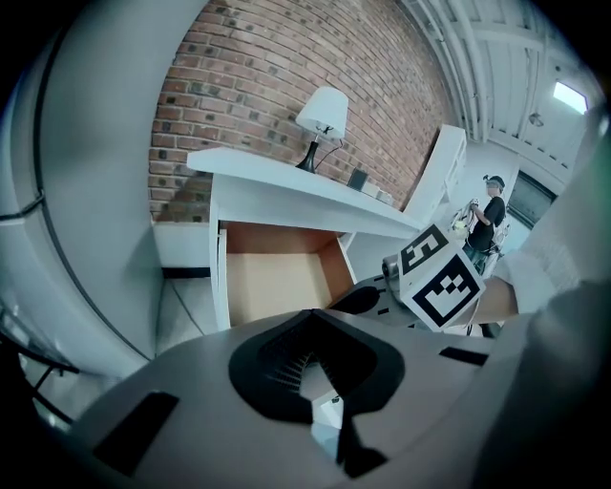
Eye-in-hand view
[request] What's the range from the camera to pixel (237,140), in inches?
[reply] approximately 20.7 in
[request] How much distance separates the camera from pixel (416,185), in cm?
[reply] approximately 142.0 cm
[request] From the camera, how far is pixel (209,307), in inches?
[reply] approximately 25.7 in
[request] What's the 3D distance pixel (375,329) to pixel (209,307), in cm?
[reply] approximately 86.0 cm
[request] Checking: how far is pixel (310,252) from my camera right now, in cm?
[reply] approximately 43.0 cm
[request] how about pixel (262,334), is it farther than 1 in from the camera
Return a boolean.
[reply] true
